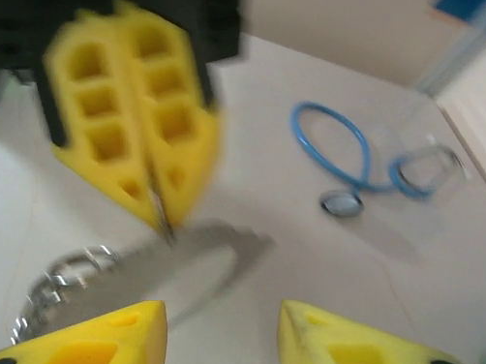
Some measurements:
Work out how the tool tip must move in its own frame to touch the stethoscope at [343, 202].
Right: 5.4 inches, down: 5.4 inches, forward: 12.0 inches.
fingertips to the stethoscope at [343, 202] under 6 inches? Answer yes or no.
No.
